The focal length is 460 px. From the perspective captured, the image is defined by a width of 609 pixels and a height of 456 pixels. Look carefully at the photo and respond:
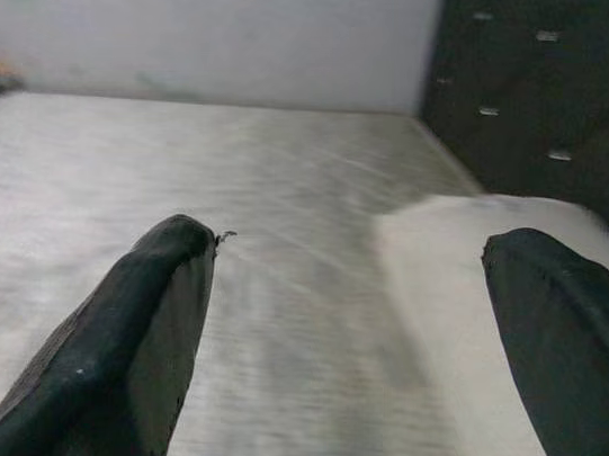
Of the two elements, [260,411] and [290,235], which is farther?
[290,235]

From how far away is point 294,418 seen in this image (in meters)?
0.521

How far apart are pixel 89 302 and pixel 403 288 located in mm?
630

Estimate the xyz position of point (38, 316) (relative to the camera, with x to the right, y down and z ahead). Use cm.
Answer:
(-35.3, 11.8, 61.5)

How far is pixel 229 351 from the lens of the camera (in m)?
0.595

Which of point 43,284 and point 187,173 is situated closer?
point 43,284

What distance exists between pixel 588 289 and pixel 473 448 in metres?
0.441

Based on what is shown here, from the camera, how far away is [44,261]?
2.331 ft

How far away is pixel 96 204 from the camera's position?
0.859 meters

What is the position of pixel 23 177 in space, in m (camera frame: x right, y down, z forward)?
(-0.562, -0.101, 0.918)

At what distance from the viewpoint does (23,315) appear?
0.615 metres

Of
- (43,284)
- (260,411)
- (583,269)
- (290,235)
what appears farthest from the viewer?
(290,235)

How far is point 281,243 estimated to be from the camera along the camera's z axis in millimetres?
804

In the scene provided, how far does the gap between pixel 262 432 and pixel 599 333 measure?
1.621 ft

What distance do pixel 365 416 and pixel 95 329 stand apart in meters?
0.523

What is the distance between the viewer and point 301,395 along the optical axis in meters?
0.547

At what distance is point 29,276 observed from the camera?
2.234 feet

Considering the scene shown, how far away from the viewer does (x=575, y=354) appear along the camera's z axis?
0.227ft

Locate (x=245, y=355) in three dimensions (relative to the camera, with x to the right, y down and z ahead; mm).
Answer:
(-75, 164, 592)

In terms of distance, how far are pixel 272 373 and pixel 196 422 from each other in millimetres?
108

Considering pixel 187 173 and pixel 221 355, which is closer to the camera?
pixel 221 355

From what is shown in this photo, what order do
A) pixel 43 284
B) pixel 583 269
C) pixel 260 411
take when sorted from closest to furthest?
1. pixel 583 269
2. pixel 260 411
3. pixel 43 284

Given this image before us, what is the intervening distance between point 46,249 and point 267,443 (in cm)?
48.8
